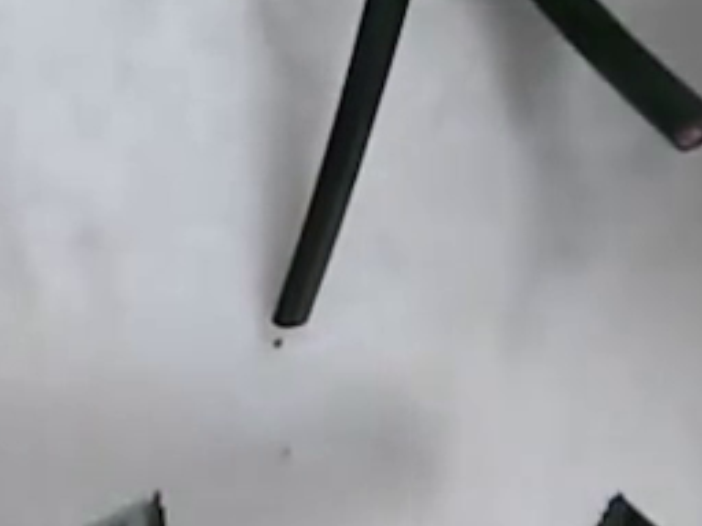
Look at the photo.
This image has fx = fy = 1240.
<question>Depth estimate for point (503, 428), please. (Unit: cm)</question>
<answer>14.8 cm</answer>
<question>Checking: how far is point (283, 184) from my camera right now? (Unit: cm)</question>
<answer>15.2 cm</answer>
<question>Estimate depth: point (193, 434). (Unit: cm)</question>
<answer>15.4 cm</answer>
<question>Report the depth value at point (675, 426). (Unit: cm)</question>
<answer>14.6 cm</answer>
